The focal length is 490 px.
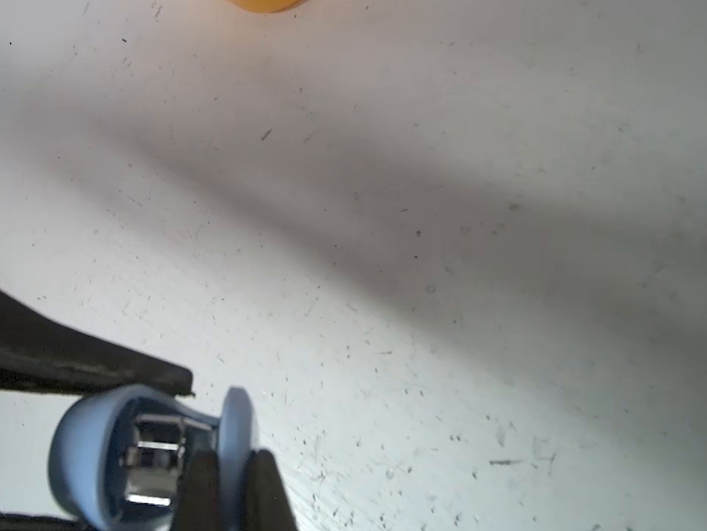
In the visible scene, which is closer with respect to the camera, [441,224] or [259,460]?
[259,460]

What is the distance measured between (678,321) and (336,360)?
12.9 centimetres

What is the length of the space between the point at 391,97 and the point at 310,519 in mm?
195

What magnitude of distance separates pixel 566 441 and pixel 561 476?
0.039ft

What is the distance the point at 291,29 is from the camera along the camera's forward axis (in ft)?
0.969

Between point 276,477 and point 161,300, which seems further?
point 161,300

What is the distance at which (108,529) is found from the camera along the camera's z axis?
9.0 centimetres

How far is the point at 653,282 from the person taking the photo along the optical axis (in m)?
0.218

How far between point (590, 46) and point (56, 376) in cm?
24.5

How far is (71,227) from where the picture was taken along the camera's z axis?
332 millimetres

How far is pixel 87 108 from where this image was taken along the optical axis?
0.351 meters

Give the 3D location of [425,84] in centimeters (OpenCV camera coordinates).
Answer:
(3.5, -8.8, 26.0)

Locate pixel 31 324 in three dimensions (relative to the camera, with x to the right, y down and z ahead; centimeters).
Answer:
(-6.4, 1.2, 8.9)

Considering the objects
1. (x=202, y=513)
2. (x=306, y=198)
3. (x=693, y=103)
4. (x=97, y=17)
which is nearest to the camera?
(x=202, y=513)

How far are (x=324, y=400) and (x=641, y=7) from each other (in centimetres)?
21.3

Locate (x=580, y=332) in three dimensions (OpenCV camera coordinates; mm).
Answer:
(83, 22, 222)

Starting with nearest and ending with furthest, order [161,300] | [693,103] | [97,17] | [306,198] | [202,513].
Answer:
[202,513]
[693,103]
[306,198]
[161,300]
[97,17]

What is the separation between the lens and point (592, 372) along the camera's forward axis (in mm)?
219

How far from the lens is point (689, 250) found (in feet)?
0.709

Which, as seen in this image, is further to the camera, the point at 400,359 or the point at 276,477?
the point at 400,359

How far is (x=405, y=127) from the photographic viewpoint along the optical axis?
26.0 cm

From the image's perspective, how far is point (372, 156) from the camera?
0.862 feet

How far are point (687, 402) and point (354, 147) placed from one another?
6.28 inches
